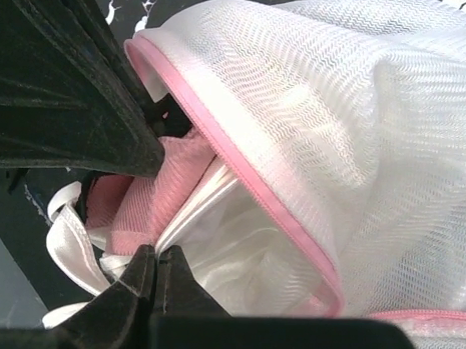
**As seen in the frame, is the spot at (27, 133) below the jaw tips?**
no

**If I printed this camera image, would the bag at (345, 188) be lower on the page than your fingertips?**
no

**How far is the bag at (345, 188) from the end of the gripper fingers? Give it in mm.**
64 mm

